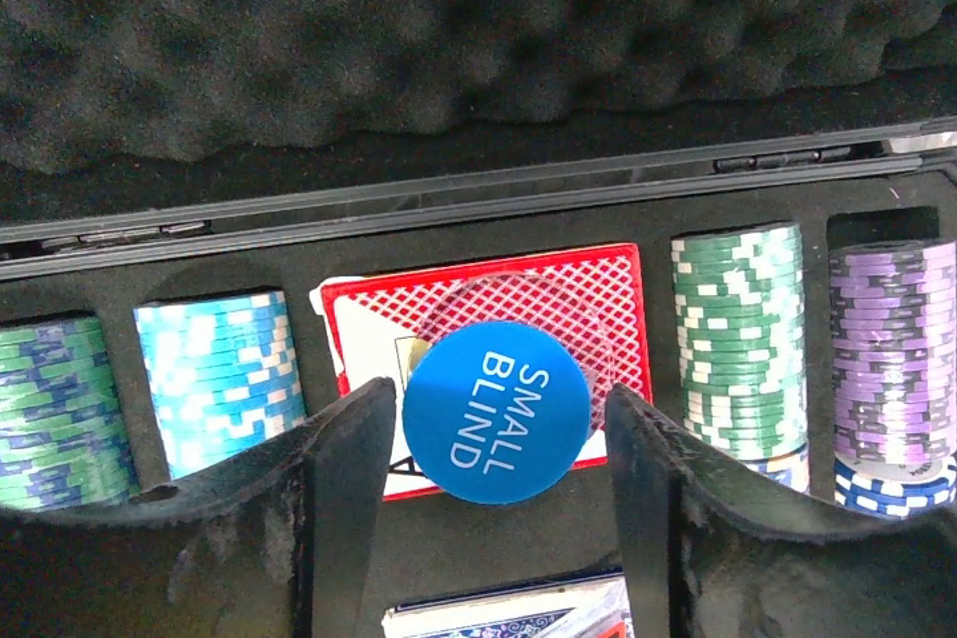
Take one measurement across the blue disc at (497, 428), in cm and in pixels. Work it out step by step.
Actual span ≈ 4.9 cm
Opposite edges: (497, 322), (497, 503)
Span in the image = 503 - 322 = 181 px
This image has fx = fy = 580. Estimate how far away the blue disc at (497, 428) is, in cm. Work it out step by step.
Distance = focal length × actual span / span in the image = 580 × 4.9 / 181 = 15.7 cm
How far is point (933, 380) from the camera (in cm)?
17.3
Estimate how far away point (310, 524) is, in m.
0.089
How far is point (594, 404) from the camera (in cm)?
16.9
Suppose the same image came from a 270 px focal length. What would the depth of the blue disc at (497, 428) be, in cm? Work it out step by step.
Distance = focal length × actual span / span in the image = 270 × 4.9 / 181 = 7.3 cm
